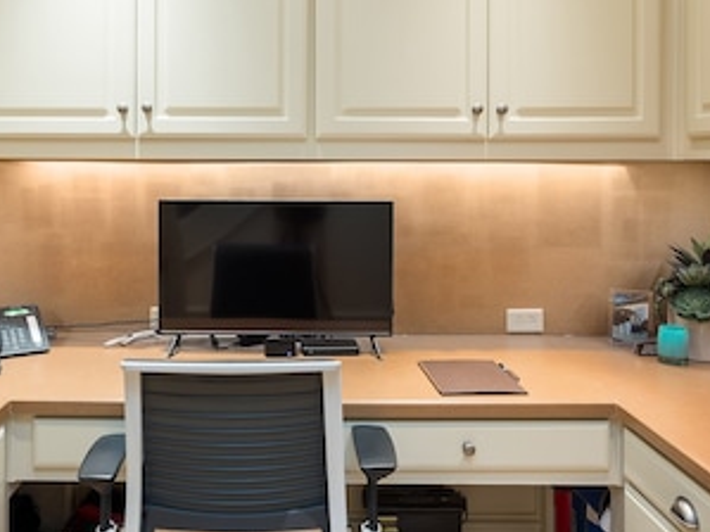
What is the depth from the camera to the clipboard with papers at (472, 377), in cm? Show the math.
Edges: (426, 377), (518, 377)
True size across the line of sight ≈ 24.9 cm
Apparent size = 518 − 426 = 92 px
Focal length ≈ 690 px
Distance from the camera = focal length × true size ÷ apparent size = 690 × 24.9 ÷ 92 = 186.8 cm
